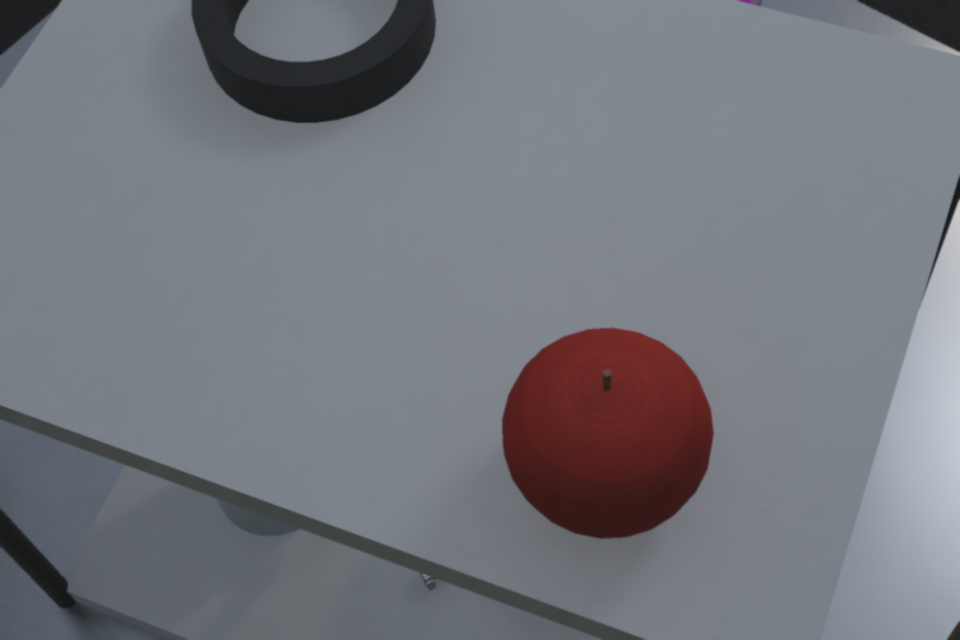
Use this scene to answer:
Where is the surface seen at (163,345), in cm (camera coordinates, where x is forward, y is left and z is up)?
(56.5, 12.2, -1.0)

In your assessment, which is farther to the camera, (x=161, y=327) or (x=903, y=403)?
(x=903, y=403)

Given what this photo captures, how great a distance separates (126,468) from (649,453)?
1.552 feet

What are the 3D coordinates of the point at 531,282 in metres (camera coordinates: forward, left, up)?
(0.567, -0.020, 0.015)

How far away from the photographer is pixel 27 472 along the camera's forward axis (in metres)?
0.88

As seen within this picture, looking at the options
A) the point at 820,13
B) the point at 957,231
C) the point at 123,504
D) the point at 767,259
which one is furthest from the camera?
the point at 820,13

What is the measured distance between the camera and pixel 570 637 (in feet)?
2.58

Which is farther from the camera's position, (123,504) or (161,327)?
(123,504)

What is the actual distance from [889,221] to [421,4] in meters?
0.21

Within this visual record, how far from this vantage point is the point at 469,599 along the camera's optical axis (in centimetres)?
80.1

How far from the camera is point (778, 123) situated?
23.49 inches

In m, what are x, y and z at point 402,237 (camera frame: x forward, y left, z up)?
(0.582, 0.031, 0.033)

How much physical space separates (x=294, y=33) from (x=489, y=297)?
16.2 cm

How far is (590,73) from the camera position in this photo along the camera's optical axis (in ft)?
2.02

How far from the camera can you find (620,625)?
1.630 ft

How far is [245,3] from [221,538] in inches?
12.71

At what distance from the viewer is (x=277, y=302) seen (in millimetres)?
571

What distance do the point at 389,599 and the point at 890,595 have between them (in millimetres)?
275

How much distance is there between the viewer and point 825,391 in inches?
21.06

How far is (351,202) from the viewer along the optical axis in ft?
1.94

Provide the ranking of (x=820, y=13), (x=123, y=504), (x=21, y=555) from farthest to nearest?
(x=820, y=13), (x=123, y=504), (x=21, y=555)

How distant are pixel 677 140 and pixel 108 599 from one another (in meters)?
0.43
